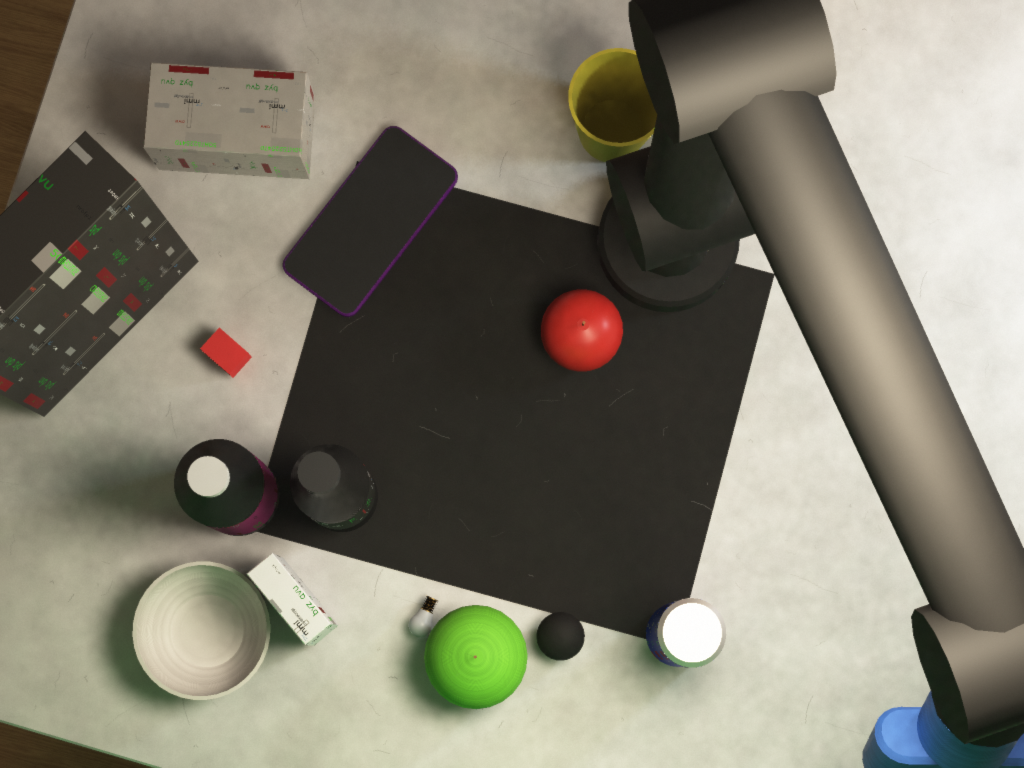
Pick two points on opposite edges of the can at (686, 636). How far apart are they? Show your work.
Physical span ≈ 5.2 cm
Edge pixels: (686, 598), (686, 666)
Span in pixels = 666 - 598 = 68 px
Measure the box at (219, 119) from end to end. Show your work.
Physical span ≈ 13.5 cm
Edge pixels: (146, 115), (312, 125)
Span in pixels = √((312 - 146)² + (125 - 115)²) = 166 px
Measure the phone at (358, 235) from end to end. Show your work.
Physical span ≈ 15.9 cm
Edge pixels: (313, 294), (427, 147)
Span in pixels = √((427 - 313)² + (294 - 147)²) = 186 px
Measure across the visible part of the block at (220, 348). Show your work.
Physical span ≈ 3.7 cm
Edge pixels: (209, 338), (242, 367)
Span in pixels = √((242 - 209)² + (367 - 338)²) = 44 px
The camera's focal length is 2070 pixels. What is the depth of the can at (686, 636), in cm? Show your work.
Distance = focal length · physical span / span in pixels = 2070 · 5.2 / 68 = 158.3 cm
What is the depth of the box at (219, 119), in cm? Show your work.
Distance = focal length · physical span / span in pixels = 2070 · 13.5 / 166 = 168.3 cm
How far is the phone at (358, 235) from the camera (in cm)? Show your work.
Distance = focal length · physical span / span in pixels = 2070 · 15.9 / 186 = 177.0 cm
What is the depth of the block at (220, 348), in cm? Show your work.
Distance = focal length · physical span / span in pixels = 2070 · 3.7 / 44 = 174.1 cm
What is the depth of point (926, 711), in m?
1.398
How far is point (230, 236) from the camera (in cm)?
176.0
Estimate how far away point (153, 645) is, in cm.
169.7
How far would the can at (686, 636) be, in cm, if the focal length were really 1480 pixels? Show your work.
Distance = focal length · physical span / span in pixels = 1480 · 5.2 / 68 = 113.2 cm
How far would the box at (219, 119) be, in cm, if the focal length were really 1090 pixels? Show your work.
Distance = focal length · physical span / span in pixels = 1090 · 13.5 / 166 = 88.6 cm
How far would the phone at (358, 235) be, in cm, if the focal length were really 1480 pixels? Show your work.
Distance = focal length · physical span / span in pixels = 1480 · 15.9 / 186 = 126.5 cm
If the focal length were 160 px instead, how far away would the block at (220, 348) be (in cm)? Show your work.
Distance = focal length · physical span / span in pixels = 160 · 3.7 / 44 = 13.5 cm
